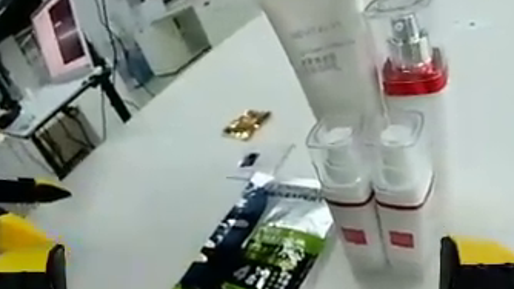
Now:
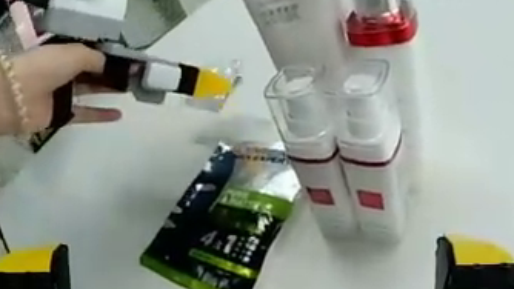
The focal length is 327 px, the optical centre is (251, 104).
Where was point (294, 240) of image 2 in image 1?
[326, 276]
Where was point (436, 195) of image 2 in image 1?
[462, 232]
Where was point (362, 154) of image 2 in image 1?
[396, 199]
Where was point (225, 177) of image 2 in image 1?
[258, 213]
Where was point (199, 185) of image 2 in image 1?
[231, 220]
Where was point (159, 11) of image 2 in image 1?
[183, 39]
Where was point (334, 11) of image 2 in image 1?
[371, 61]
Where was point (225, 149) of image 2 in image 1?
[257, 186]
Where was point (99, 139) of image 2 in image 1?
[128, 169]
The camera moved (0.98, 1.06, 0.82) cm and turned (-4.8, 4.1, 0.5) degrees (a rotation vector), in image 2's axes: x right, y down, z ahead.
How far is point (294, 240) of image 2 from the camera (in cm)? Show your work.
Same point in image 1: (326, 276)
Lens distortion: too large to triangulate
Depth by eye ≈ 21.9 cm
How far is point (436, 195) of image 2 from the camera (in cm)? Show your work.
Same point in image 1: (462, 232)
Lens distortion: too large to triangulate
Depth by eye ≈ 19.8 cm
